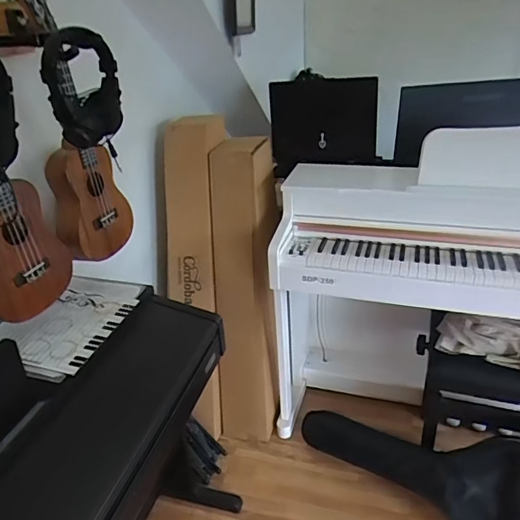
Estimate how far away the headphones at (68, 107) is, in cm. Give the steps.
Edge pixels: (56, 30), (96, 145)
Physical size ≈ 23.1 cm
Size in the image = √((96 - 56)² + (145 - 30)²) = 122 px
Focal length ≈ 470 px
Depth = focal length · physical size / size in the image = 470 · 23.1 / 122 = 89.0 cm
